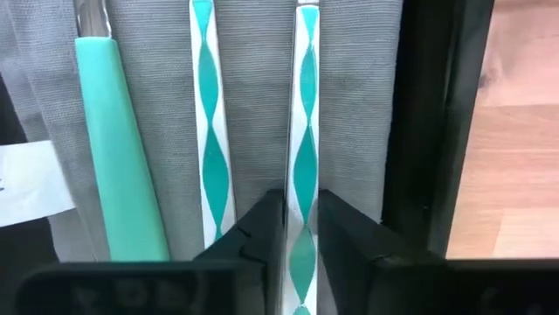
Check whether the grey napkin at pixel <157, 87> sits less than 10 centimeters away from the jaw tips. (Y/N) Y
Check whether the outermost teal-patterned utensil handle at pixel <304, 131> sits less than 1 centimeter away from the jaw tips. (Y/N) N
